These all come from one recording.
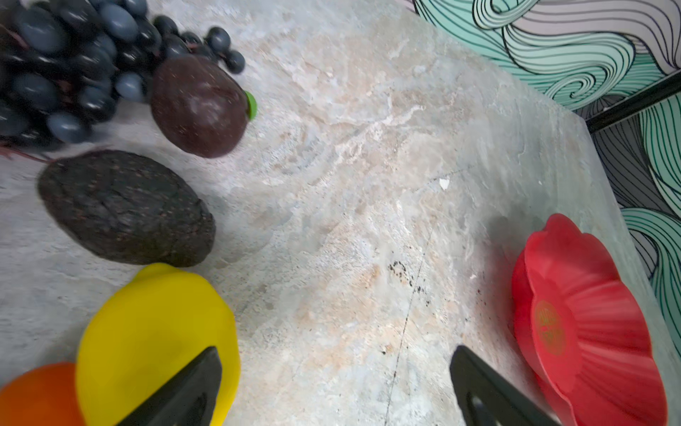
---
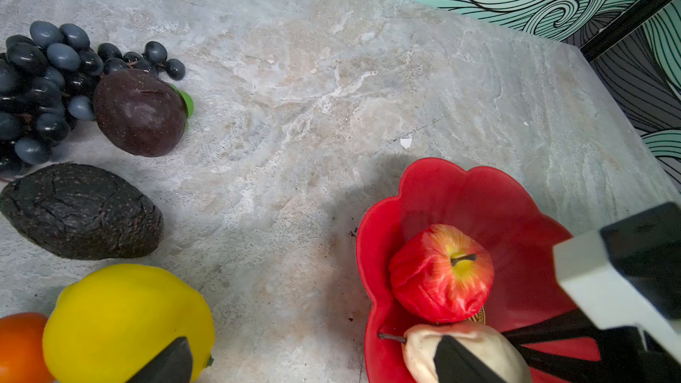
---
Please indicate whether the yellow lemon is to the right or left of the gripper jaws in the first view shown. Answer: Left.
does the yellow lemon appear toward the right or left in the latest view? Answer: Left.
